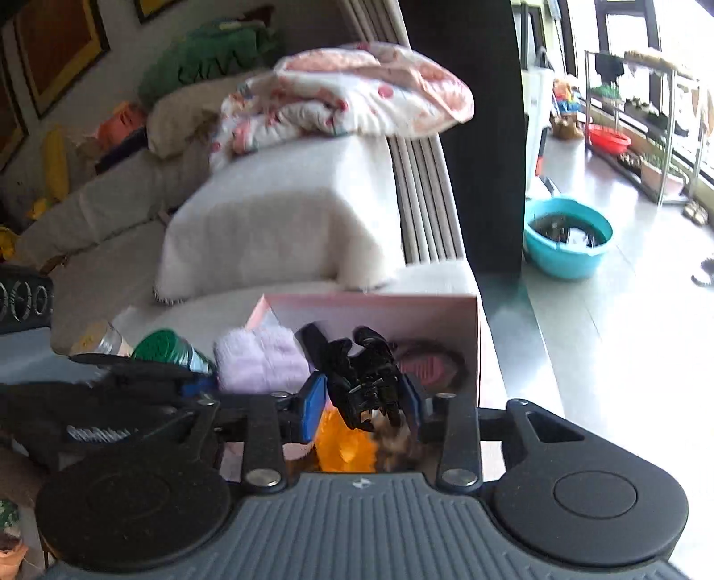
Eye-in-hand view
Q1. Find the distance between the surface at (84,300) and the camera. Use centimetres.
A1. Roughly 76.6 cm from the viewpoint.

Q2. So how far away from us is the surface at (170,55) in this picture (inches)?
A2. Around 27.7 in.

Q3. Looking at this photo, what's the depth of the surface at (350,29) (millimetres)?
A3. Its depth is about 570 mm.

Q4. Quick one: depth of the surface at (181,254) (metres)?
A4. About 0.400 m from the camera.

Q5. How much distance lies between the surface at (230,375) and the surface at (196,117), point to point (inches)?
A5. About 36.5 in, straight-line.

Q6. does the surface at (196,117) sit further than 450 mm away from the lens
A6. Yes

